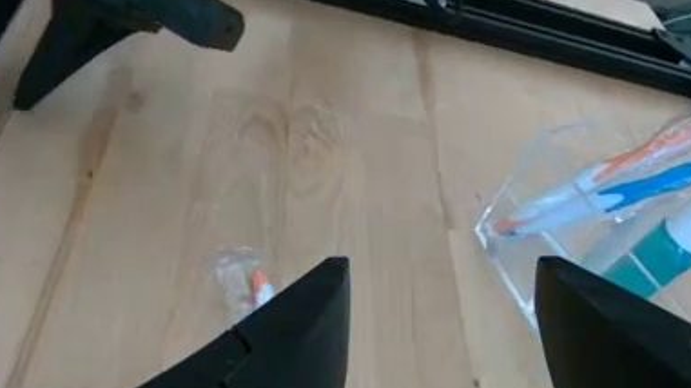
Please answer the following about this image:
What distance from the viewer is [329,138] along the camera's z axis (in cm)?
35.7

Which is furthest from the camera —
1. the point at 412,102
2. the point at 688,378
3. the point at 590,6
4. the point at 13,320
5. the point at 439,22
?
the point at 590,6

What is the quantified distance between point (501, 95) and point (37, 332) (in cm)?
34.3

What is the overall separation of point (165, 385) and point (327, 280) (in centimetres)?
3.6

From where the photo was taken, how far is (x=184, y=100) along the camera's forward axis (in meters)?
0.34

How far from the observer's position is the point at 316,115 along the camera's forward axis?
36.9 centimetres

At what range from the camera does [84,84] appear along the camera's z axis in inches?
13.05

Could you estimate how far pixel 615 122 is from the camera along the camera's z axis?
0.47m

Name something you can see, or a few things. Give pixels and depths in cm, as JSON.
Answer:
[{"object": "table", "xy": [436, 339], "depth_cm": 28.5}]

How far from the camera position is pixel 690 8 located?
103.86 inches

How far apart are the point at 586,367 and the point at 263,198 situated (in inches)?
9.59

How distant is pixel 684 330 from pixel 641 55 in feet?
1.71

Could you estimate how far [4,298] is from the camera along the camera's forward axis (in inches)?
9.57

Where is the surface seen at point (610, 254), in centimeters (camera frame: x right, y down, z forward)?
(13.7, 3.1, 29.5)

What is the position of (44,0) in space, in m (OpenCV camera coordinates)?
(-0.183, -0.118, 0.367)

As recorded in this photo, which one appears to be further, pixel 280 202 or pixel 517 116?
pixel 517 116

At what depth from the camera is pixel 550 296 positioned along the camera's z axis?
0.10m

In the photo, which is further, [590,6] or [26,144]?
[590,6]
